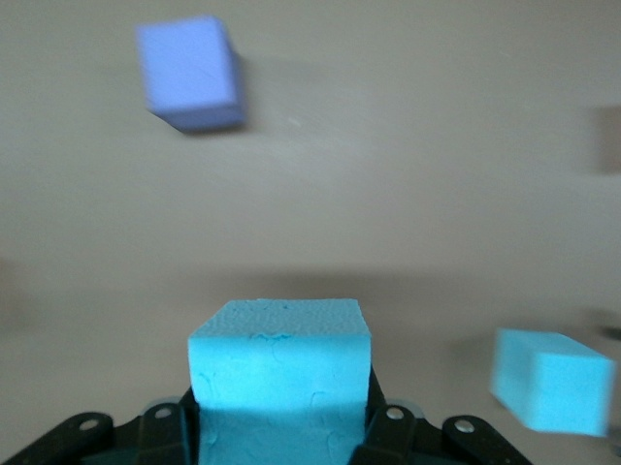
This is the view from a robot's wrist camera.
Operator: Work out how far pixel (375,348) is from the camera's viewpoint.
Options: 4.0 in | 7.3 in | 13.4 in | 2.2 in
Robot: 13.4 in
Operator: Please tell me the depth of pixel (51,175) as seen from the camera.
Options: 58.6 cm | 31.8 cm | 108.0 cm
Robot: 31.8 cm
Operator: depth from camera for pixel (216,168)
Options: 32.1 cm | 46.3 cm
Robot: 32.1 cm
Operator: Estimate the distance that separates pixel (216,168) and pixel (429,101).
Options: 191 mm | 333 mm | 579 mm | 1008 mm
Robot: 191 mm
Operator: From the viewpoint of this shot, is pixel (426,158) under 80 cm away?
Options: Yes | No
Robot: Yes
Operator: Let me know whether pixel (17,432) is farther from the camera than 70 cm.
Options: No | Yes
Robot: No
